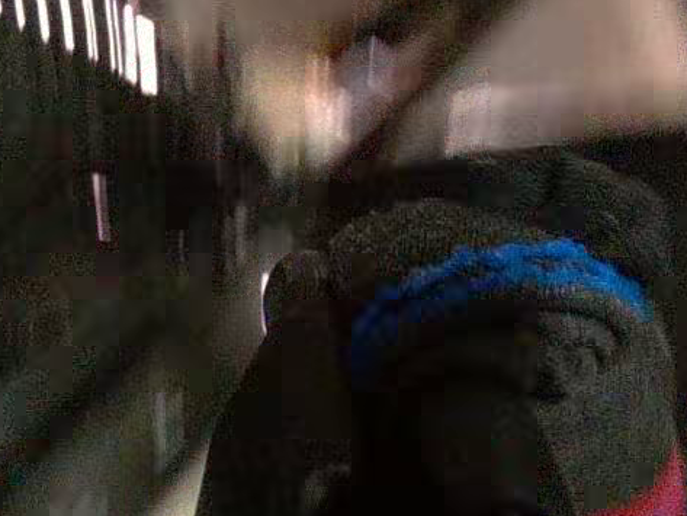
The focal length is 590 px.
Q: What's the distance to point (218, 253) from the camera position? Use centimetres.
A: ~42.6 cm
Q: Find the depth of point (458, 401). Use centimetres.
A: ~6.3 cm
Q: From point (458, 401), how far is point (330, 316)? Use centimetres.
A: ~2.1 cm
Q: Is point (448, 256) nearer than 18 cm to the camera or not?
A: yes
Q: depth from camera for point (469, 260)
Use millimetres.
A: ~71 mm
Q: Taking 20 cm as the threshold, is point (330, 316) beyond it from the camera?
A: no
